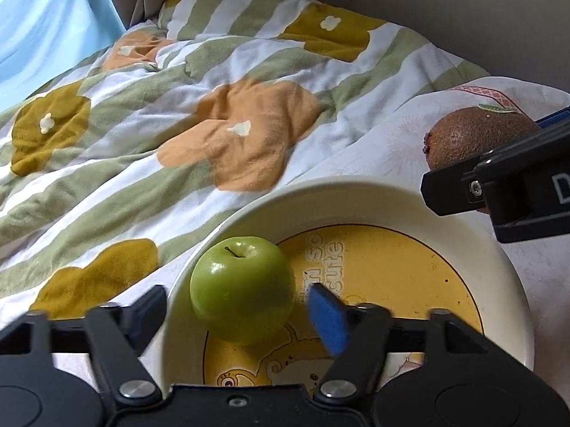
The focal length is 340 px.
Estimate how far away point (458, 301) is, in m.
0.16
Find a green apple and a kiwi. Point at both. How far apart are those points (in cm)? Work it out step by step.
Green apple: at (242, 290), depth: about 14.2 cm
Kiwi: at (472, 135), depth: about 10.5 cm
Gap across the image: about 10.8 cm
Depth gap = 14.2 - 10.5 = 3.7 cm
Total distance = sqrt(gap across the image^2 + depth gap^2) = sqrt(10.8^2 + 3.7^2) = 11.4 cm
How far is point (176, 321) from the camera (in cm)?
17.6
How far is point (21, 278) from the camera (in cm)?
52.1
